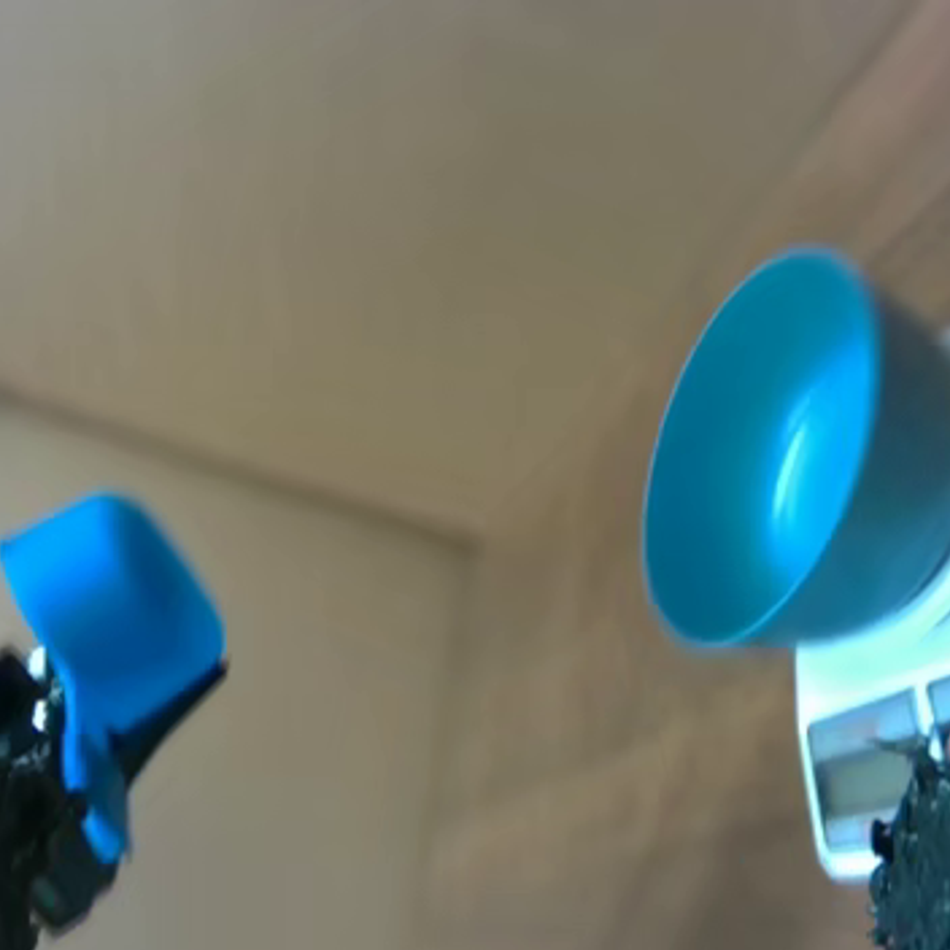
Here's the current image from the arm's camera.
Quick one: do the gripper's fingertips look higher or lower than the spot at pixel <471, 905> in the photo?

In the photo, the gripper's fingertips appear higher than the spot at pixel <471, 905>.

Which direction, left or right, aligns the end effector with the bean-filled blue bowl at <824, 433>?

My answer: right.

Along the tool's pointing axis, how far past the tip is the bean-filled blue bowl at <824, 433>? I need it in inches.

Around 12.5 in forward.

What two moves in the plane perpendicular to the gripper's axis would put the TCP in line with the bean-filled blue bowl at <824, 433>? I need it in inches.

Shift 6.4 in right and 3.2 in down.

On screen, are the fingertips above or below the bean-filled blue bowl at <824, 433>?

The fingertips appear below the bean-filled blue bowl at <824, 433> in the frame.

